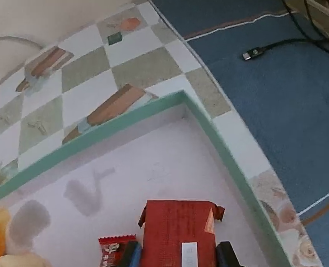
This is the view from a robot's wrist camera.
Query: Compute the depth of the dark red foil packet seen at (x=179, y=264) in camera coordinates. Answer in a sentence.
Result: I'd estimate 100 mm.
Query: Compute the depth of point (x=215, y=82) in camera coordinates. Answer in a sentence.
Result: I'd estimate 222 mm.
Query: Compute the depth of point (x=79, y=25) in camera coordinates. Answer in a sentence.
Result: I'd estimate 366 mm.
Query: Compute the depth of point (x=261, y=231) in camera coordinates. Answer in a sentence.
Result: I'd estimate 130 mm.
Query: Compute the depth of point (x=147, y=207) in camera coordinates. Answer in a sentence.
Result: I'd estimate 133 mm.
Query: Compute the depth of point (x=67, y=186) in camera coordinates. Answer in a sentence.
Result: I'd estimate 190 mm.
